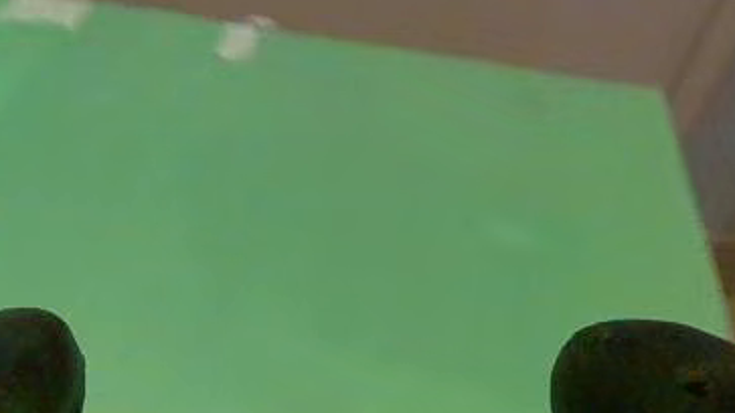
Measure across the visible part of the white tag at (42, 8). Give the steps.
Physical size ≈ 4.8 cm
Endpoints: (4, 4), (89, 14)
Apparent size = √((89 − 4)² + (14 − 4)²) = 86 px
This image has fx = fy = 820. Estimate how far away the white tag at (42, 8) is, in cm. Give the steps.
Distance = focal length × physical size ÷ apparent size = 820 × 4.8 ÷ 86 = 45.8 cm
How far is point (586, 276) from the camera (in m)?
0.340
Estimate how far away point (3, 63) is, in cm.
41.5
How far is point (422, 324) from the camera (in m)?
0.315
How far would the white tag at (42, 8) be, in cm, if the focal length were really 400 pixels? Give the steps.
Distance = focal length × physical size ÷ apparent size = 400 × 4.8 ÷ 86 = 22.3 cm
